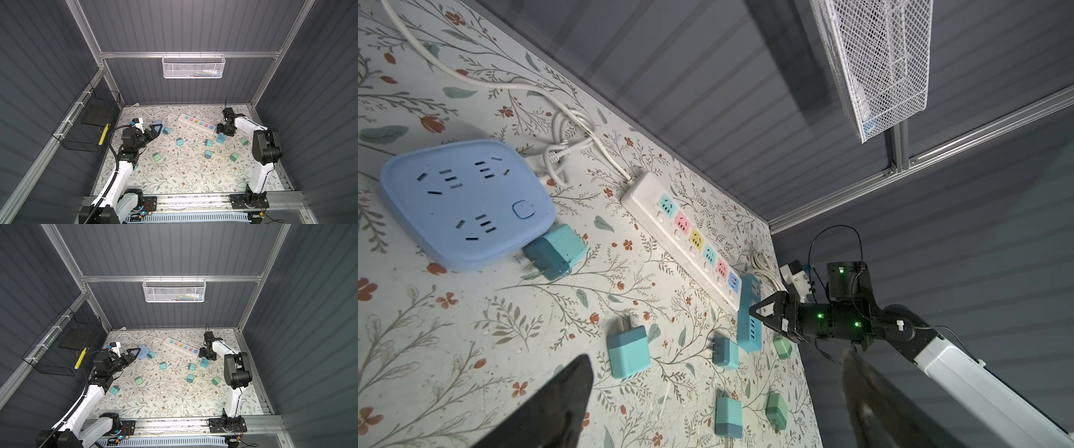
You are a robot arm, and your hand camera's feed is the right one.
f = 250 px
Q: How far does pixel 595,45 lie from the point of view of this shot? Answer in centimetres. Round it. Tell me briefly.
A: Pixel 595,45 sits 41 cm from the camera.
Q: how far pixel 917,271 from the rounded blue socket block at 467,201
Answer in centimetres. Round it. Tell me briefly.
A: distance from pixel 917,271 to the rounded blue socket block at 467,201 is roughly 93 cm
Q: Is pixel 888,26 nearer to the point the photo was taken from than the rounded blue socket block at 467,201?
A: no
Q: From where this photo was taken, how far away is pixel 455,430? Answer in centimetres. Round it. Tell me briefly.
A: From the viewpoint of this photo, pixel 455,430 is 19 cm away.
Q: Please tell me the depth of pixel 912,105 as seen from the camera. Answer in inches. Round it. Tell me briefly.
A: Pixel 912,105 sits 17 in from the camera.
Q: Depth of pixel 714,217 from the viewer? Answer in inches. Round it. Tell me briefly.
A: The range from the camera to pixel 714,217 is 25 in.
